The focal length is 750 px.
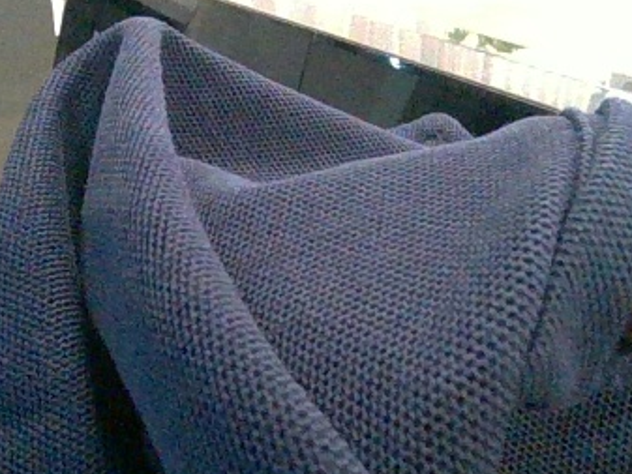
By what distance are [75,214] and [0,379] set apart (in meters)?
0.022

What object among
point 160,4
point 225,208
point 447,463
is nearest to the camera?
point 447,463

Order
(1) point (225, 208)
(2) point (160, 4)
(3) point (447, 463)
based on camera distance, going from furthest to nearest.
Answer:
(2) point (160, 4) → (1) point (225, 208) → (3) point (447, 463)

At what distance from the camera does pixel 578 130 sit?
0.265 feet

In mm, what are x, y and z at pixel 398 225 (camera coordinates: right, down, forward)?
(8, -1, 79)

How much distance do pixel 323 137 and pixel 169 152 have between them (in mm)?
37

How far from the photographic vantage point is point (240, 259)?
0.079 metres

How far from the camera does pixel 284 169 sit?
11.6cm

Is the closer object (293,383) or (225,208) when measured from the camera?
(293,383)

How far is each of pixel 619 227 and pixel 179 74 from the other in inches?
2.65

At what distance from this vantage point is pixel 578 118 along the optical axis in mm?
82

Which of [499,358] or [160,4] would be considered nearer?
[499,358]

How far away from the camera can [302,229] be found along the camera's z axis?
81 mm

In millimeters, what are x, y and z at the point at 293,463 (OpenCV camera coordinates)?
(-2, 18, 61)

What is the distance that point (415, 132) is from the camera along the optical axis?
0.138 meters

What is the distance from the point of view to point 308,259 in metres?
0.078

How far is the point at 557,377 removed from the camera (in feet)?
0.250

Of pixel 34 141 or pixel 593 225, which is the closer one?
pixel 593 225

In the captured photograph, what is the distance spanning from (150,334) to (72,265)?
2.5 cm

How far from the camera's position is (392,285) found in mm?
73

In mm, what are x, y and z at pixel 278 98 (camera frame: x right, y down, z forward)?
(-6, -22, 117)
